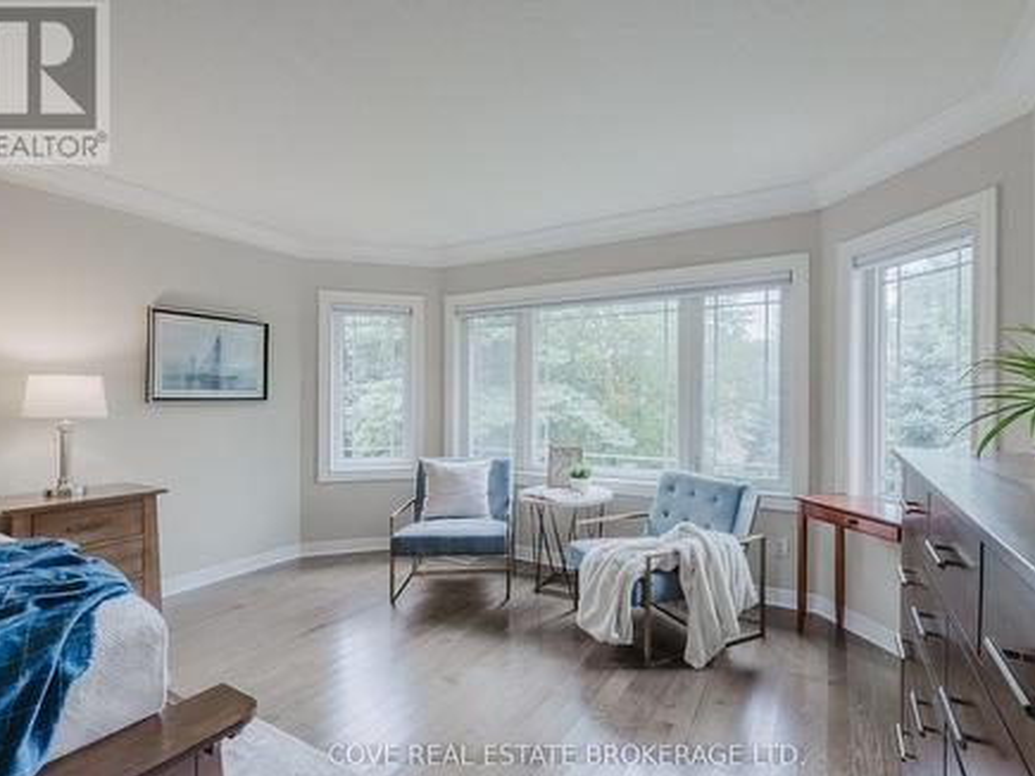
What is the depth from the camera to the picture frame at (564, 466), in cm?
368.4
